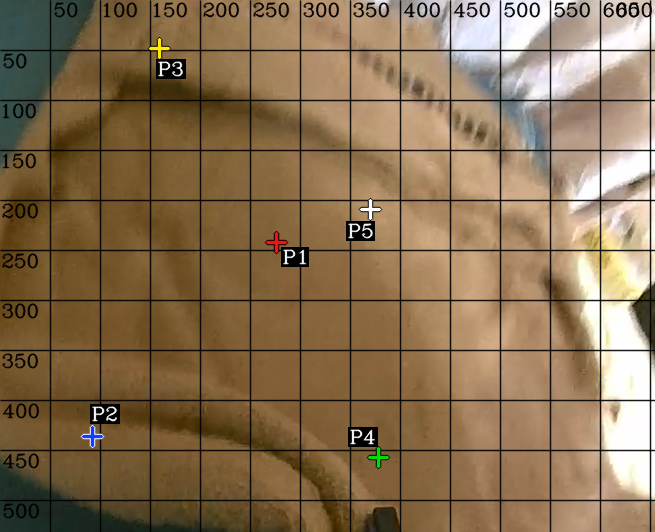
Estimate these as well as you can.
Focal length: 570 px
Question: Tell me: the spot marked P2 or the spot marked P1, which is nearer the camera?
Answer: the spot marked P2

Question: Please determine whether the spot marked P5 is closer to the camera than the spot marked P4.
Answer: nope

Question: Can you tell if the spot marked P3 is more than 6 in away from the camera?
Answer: yep

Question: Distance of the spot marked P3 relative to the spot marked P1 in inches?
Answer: 5.0 in

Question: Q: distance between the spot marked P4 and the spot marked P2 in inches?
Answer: 6.8 in

